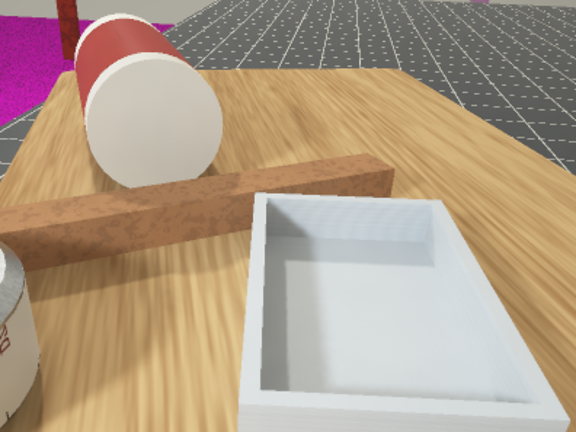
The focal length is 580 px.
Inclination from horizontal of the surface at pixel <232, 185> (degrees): 0°
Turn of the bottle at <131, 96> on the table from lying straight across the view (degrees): 70°
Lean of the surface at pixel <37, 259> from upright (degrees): 0°
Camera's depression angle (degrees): 26°
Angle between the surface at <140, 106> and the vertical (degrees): 0°
